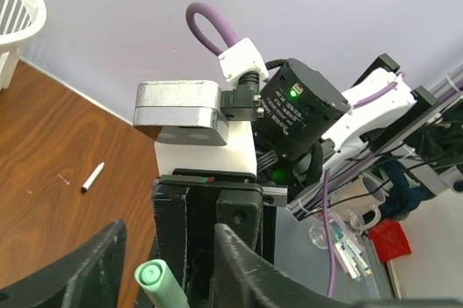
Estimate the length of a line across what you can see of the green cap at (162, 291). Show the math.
True size ≈ 1.2 cm
Opposite edges: (151, 300), (177, 281)
Size in the image = √((177 − 151)² + (300 − 281)²) = 32 px
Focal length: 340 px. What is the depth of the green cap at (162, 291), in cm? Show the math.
Depth = focal length × true size / size in the image = 340 × 1.2 / 32 = 12.8 cm
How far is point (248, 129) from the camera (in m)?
0.18
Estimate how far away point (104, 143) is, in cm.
65.6
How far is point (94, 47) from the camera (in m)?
0.71
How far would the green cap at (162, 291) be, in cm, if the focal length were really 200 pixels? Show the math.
Depth = focal length × true size / size in the image = 200 × 1.2 / 32 = 7.5 cm
